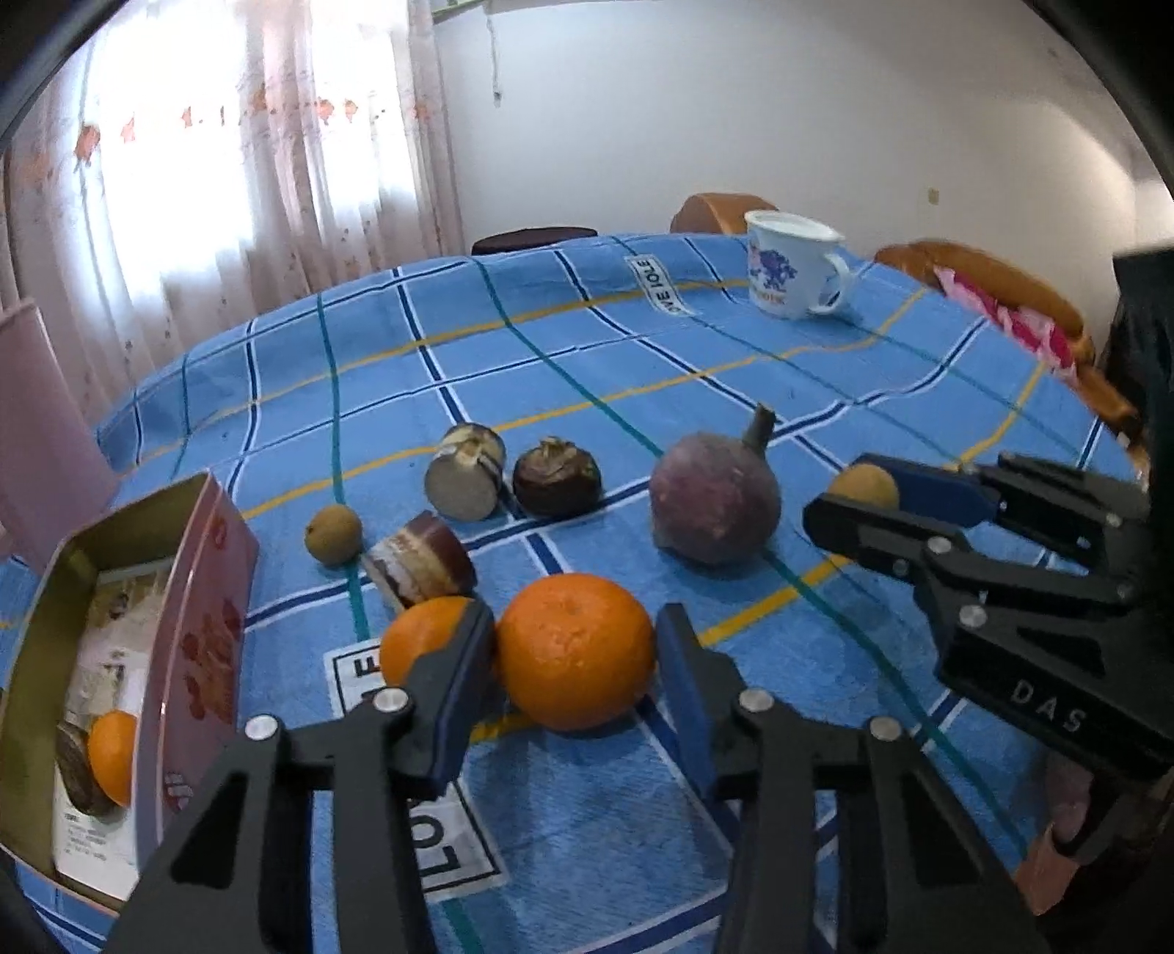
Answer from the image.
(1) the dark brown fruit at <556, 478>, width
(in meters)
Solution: 0.037
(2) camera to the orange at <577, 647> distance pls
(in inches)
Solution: 4.3
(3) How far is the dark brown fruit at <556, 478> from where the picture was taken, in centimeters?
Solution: 18.3
